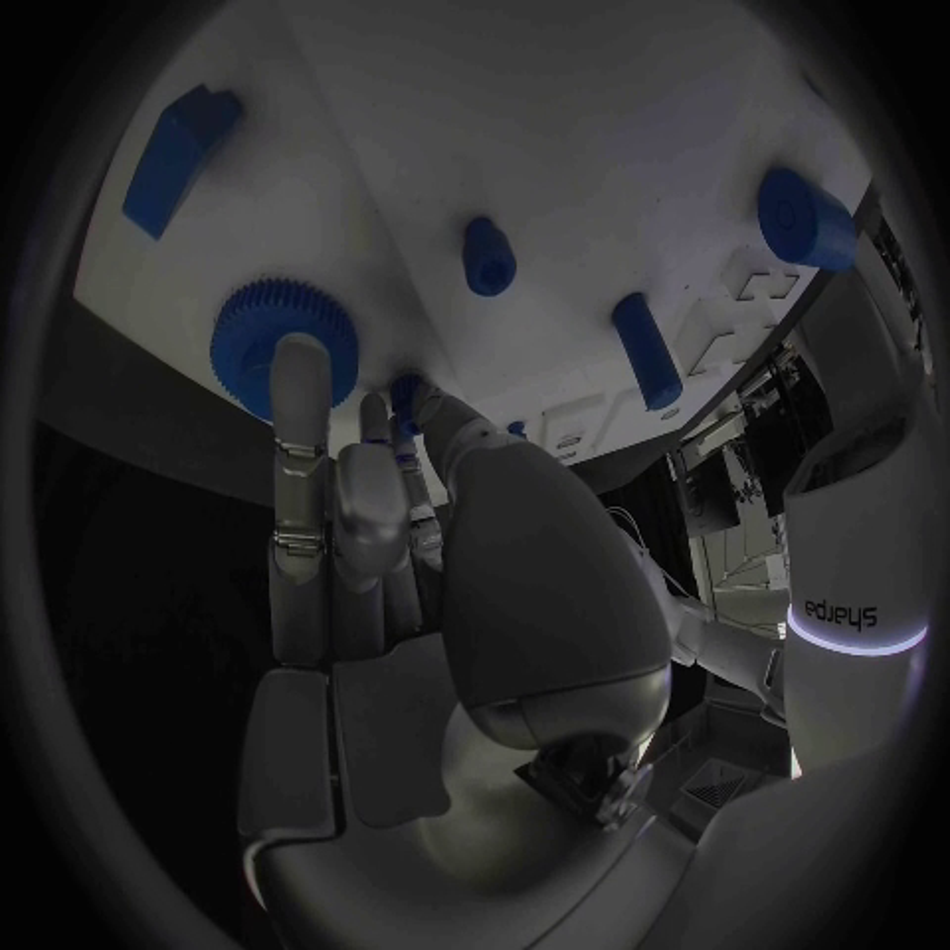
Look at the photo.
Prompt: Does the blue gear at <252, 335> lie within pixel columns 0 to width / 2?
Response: Yes.

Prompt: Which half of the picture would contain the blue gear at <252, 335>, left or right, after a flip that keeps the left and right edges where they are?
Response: Left.

